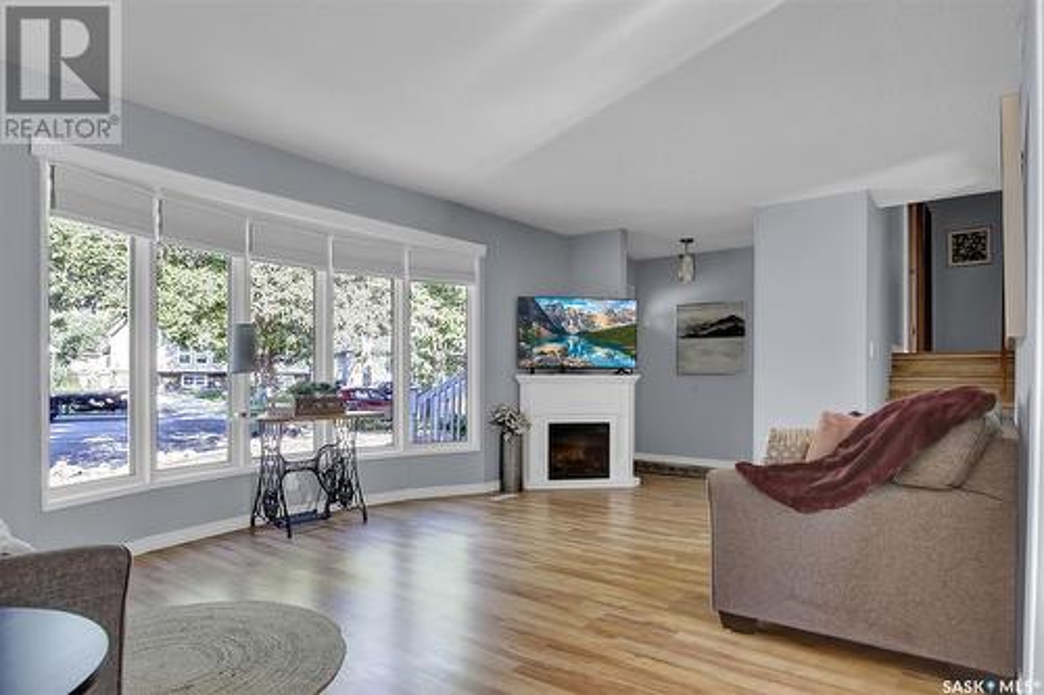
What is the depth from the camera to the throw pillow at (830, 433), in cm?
270.7
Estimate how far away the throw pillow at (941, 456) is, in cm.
235.5
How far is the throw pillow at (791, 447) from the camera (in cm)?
291.6
